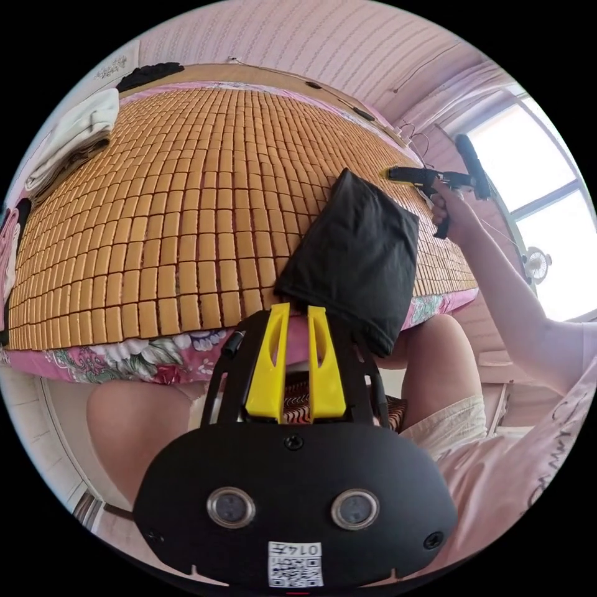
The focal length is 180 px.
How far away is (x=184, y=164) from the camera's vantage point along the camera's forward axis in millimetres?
243

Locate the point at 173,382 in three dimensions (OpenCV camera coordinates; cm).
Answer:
(-20.5, 12.7, 22.2)

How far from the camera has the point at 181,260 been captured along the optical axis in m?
0.224

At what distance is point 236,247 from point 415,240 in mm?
495

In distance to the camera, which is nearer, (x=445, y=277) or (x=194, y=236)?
(x=194, y=236)

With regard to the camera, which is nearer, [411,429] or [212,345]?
[212,345]

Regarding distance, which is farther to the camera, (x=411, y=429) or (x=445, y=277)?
(x=445, y=277)

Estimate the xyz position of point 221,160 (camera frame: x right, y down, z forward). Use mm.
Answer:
(-174, -311, 283)

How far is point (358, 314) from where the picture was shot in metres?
0.314

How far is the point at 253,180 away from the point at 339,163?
337 millimetres

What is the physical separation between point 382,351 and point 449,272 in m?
0.642

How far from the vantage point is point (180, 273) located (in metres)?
0.220

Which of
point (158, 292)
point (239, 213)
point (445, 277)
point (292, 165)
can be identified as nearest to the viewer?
point (158, 292)

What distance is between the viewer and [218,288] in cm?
24.1

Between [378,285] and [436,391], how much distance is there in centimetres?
32.5

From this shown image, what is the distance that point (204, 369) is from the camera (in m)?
0.237

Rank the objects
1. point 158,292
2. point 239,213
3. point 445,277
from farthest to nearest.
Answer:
1. point 445,277
2. point 239,213
3. point 158,292

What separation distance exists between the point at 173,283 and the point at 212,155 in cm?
30.7

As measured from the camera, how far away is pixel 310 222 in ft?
1.117

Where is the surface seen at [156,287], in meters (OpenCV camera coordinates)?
(-0.207, -0.022, 0.200)

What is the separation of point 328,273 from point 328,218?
0.125 metres

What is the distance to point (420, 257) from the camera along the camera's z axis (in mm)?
509

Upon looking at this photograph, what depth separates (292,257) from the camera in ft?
0.966
